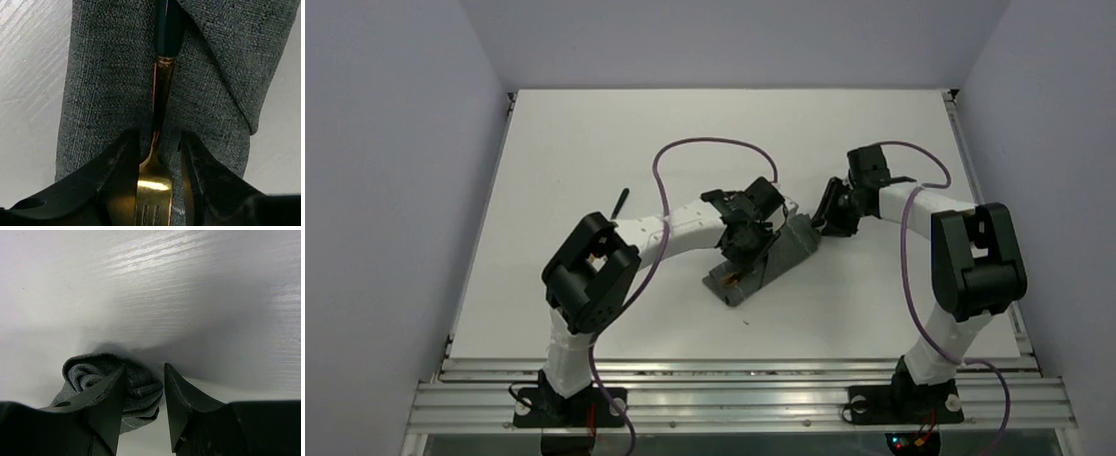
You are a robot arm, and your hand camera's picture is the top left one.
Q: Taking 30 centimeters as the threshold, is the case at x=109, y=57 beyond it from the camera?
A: No.
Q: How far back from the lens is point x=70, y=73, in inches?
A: I'd estimate 5.5 inches.
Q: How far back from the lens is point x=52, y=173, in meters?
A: Point x=52, y=173 sits about 0.185 meters away.
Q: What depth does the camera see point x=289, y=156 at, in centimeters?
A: Approximately 18.4 centimeters.
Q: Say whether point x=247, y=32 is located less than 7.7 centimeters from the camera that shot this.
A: No.
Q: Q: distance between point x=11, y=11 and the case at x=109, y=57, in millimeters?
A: Best guess: 45 millimeters.
